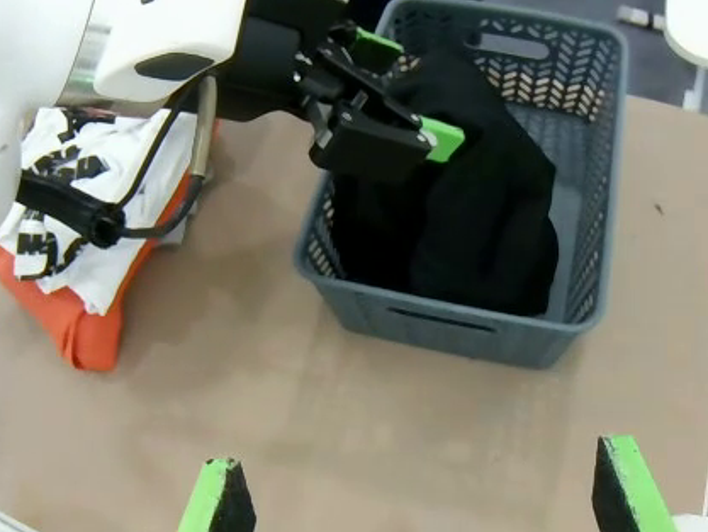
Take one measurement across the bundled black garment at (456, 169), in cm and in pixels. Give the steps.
Real span: about 16.9 cm
Endpoints: (430, 295), (477, 71)
Span in the image = sqrt((477 - 430)^2 + (295 - 71)^2) = 229 px
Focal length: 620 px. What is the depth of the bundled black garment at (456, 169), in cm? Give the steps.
Distance from the camera = focal length * real span / span in the image = 620 * 16.9 / 229 = 45.8 cm
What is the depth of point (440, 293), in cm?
44.4
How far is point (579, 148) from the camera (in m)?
0.612
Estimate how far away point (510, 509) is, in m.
0.484
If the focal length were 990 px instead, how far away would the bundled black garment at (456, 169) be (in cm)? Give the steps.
Distance from the camera = focal length * real span / span in the image = 990 * 16.9 / 229 = 73.1 cm
